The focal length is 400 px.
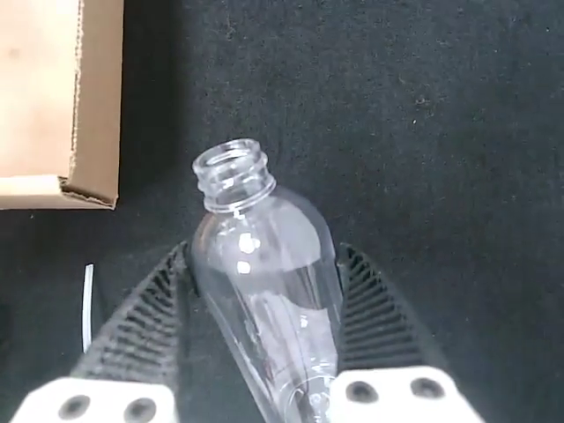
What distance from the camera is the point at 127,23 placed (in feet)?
0.644

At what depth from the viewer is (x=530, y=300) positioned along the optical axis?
0.182 m

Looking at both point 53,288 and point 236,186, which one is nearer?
point 236,186

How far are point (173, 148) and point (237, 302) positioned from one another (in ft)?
0.289

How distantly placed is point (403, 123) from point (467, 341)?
0.339 ft

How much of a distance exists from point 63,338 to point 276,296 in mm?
110

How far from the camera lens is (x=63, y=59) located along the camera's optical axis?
0.642ft

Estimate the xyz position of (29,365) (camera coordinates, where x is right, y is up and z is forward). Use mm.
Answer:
(-111, -71, 180)

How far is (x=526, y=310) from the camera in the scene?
0.596ft

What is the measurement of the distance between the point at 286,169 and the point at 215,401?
0.357 ft

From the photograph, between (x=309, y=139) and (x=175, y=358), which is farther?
(x=309, y=139)

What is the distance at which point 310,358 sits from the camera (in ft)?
0.451

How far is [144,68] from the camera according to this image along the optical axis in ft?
0.638

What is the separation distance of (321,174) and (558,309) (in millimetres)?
124

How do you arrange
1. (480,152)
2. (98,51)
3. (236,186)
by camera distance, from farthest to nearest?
(480,152) > (98,51) > (236,186)

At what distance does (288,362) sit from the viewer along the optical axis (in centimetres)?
13.8

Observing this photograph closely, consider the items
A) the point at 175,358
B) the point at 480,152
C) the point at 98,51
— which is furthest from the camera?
the point at 480,152

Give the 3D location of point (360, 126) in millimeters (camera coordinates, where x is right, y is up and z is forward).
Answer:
(40, 38, 190)

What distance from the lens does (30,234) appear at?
0.186 m

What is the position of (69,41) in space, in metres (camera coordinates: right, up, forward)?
(-0.102, 0.081, 0.196)

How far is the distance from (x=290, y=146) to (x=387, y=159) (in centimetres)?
4.6

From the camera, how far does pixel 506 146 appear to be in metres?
0.189
